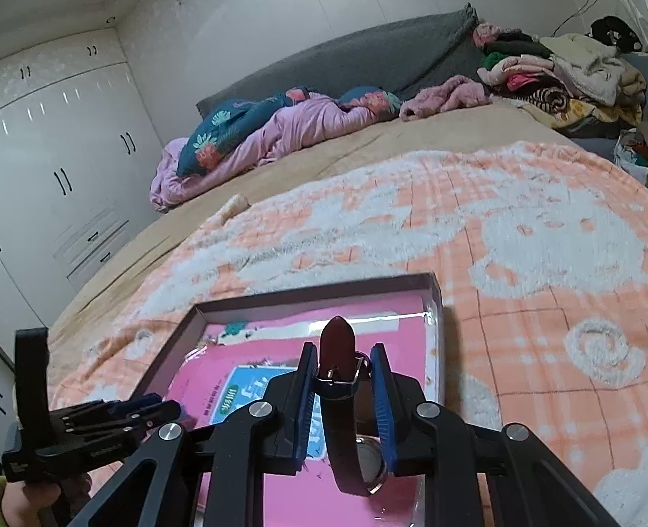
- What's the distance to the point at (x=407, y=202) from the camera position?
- The point at (x=407, y=202) is at a depth of 48.0 cm.
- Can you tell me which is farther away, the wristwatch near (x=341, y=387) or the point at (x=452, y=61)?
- When the wristwatch near (x=341, y=387) and the point at (x=452, y=61) are compared by camera distance, the farther is the point at (x=452, y=61).
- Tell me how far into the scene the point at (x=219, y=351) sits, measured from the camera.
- Looking through the camera, the point at (x=219, y=351) is about 32.5 cm away.
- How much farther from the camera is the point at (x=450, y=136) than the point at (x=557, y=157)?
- The point at (x=450, y=136) is farther from the camera than the point at (x=557, y=157) by 34.3 cm.
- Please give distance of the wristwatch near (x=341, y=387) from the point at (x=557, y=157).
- Between the wristwatch near (x=341, y=387) and the point at (x=557, y=157), the distance is 60.5 cm.
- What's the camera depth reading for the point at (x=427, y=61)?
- The point at (x=427, y=61) lies at roughly 146.1 cm from the camera.
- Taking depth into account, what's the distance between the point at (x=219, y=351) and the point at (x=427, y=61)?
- The Euclidean distance from the point at (x=219, y=351) to the point at (x=427, y=61) measures 192.9 cm.
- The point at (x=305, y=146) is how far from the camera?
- The distance between the camera and the point at (x=305, y=146) comes out to 139.9 cm.
